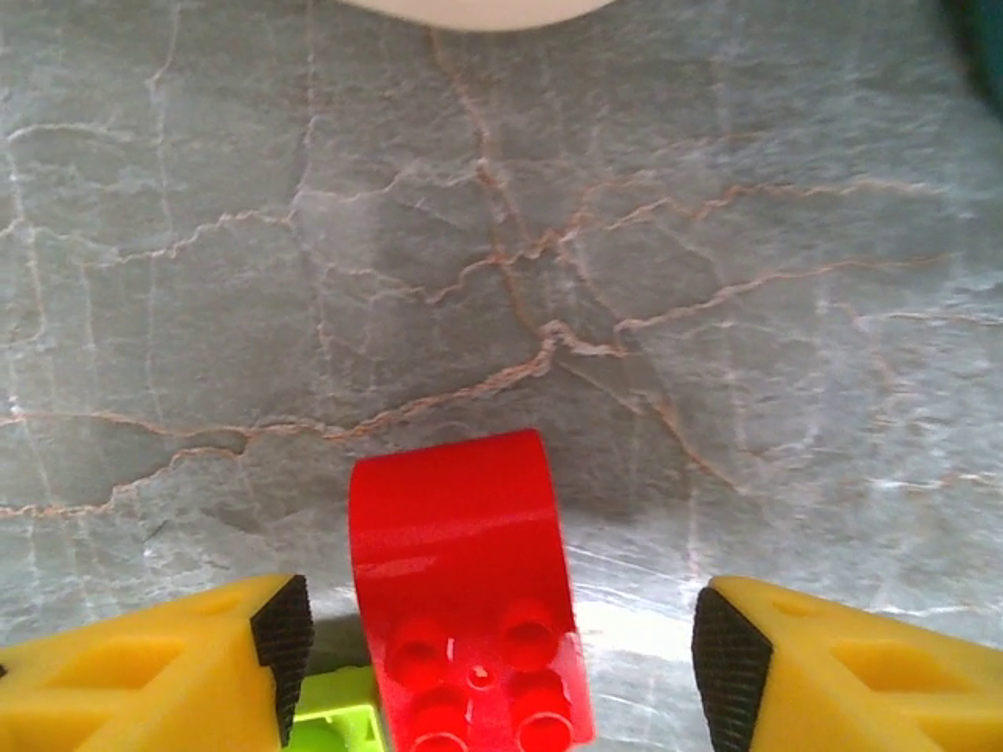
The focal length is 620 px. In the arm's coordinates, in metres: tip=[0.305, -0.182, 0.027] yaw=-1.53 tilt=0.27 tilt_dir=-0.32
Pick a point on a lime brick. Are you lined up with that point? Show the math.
Lime brick: pixel (339, 721)
Spot straight below the gripper: (501, 605)
Offset right in the image ~ -0.028 m
Offset up in the image ~ -0.028 m
Image right, in the arm's axes = (cos(yaw), sin(yaw)) = (cos(-1.53), sin(-1.53)) = (0.041, -0.999)
Image up, in the arm's axes = (-sin(yaw), cos(yaw)) = (0.999, 0.041)
Move = offset right * image right + offset up * image up = -0.028 * (0.041, -0.999) + (-0.028) * (0.999, 0.041) = (-0.029, 0.027) m
New position = tip + move = (0.305, -0.182) + (-0.029, 0.027) = (0.276, -0.155) m
Length of the move = sqrt((-0.029)**2 + 0.027**2) = 0.040 m
Lined up (within 0.02 m)? 0.040 >= 0.02, so no
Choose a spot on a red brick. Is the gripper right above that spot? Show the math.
Red brick: pixel (463, 596)
Spot straight below the gripper: (501, 605)
Offset right in the image ~ -0.006 m
Offset up in the image ~ 0.003 m
Image right, in the arm's axes = (cos(yaw), sin(yaw)) = (cos(-1.53), sin(-1.53)) = (0.041, -0.999)
Image up, in the arm's axes = (-sin(yaw), cos(yaw)) = (0.999, 0.041)
Move = offset right * image right + offset up * image up = -0.006 * (0.041, -0.999) + 0.003 * (0.999, 0.041) = (0.003, 0.006) m
New position = tip + move = (0.305, -0.182) + (0.003, 0.006) = (0.308, -0.176) m
Length of the move = sqrt(0.003**2 + 0.006**2) = 0.007 m
Lined up (within 0.02 m)? 0.007 < 0.02, so yes
